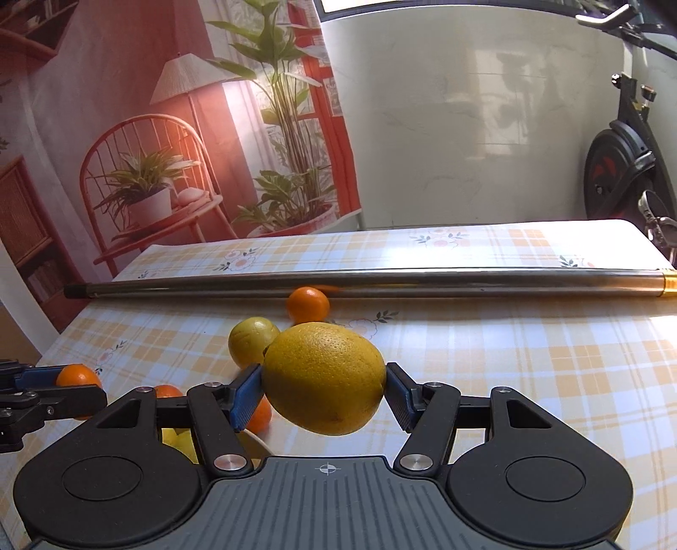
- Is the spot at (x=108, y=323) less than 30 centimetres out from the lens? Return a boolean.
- false
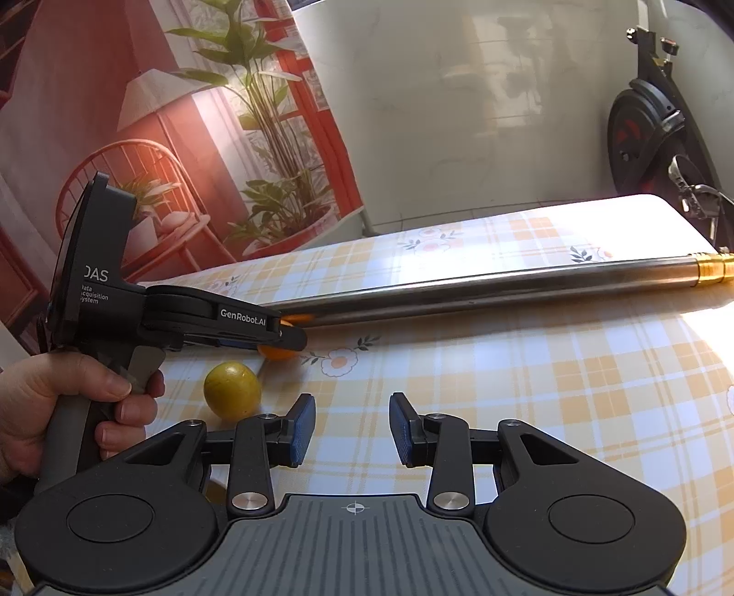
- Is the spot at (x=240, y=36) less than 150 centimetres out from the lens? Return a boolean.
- true
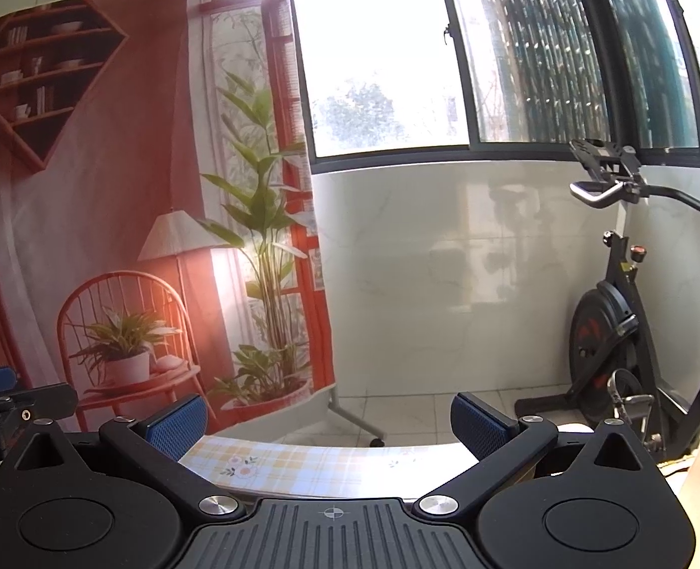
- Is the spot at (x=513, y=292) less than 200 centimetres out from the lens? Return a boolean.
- true
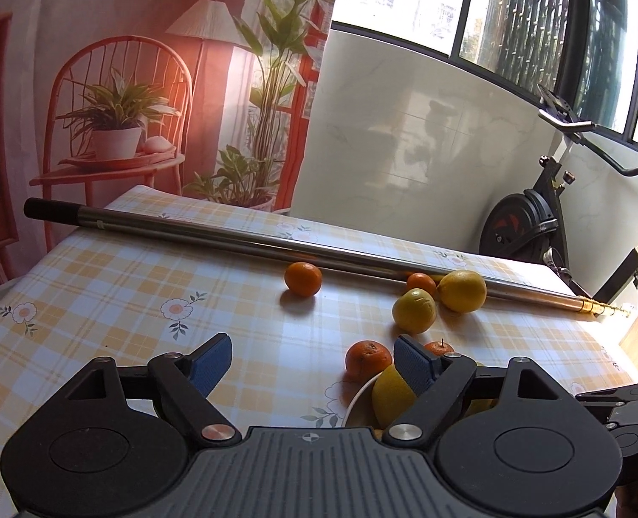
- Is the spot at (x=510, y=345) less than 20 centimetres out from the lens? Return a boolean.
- false
